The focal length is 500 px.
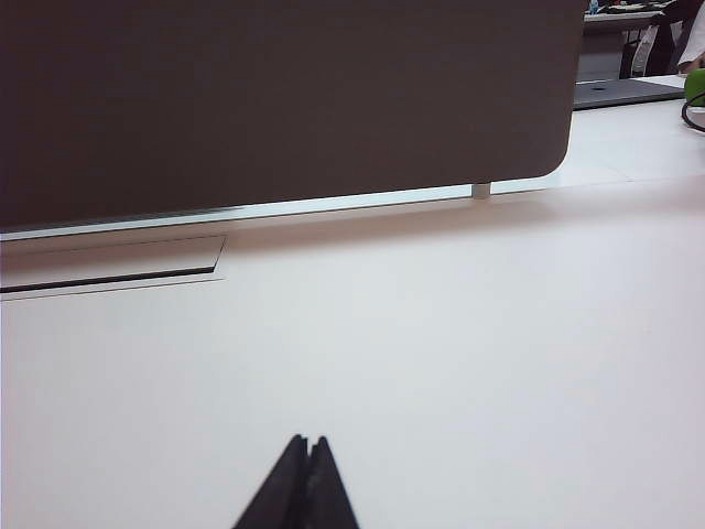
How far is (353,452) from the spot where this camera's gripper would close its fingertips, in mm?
213

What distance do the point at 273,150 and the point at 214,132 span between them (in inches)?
2.65

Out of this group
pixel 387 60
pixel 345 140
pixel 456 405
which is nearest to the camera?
pixel 456 405

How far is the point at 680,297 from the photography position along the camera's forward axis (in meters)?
0.419

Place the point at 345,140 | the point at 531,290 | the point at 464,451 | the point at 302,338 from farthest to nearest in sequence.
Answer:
the point at 345,140
the point at 531,290
the point at 302,338
the point at 464,451

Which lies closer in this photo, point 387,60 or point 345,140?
point 387,60

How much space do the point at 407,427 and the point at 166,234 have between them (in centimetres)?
42.1

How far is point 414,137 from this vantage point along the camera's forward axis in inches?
23.17

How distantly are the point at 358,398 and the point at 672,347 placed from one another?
0.751 ft

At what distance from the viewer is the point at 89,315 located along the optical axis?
0.452 meters

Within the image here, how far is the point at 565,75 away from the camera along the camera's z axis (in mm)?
569

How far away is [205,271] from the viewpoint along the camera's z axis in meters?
0.517

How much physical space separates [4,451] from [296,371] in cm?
18.8

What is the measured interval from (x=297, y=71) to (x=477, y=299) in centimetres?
30.5

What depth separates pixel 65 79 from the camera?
1.694 feet

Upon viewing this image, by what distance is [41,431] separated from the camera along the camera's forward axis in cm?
32.8

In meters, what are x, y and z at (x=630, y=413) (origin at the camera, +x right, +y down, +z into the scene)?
(0.167, 0.093, 0.309)

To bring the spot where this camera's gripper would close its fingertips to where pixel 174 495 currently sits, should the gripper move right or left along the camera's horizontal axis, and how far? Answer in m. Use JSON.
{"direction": "left", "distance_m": 0.093}

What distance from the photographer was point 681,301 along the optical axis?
1.354ft

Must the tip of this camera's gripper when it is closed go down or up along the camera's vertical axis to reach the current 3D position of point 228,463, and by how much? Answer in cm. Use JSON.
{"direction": "down", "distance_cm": 8.0}

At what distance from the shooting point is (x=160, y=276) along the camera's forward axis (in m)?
0.514

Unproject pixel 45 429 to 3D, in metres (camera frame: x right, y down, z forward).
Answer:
(-0.206, 0.109, 0.330)

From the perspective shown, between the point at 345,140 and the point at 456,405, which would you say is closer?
the point at 456,405

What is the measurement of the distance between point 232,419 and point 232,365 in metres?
0.057

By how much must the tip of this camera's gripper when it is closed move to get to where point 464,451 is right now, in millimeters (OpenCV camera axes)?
(70, 72, 195)

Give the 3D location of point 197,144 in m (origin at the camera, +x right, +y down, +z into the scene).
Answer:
(-0.182, -0.133, 0.566)

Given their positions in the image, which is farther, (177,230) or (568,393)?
(177,230)
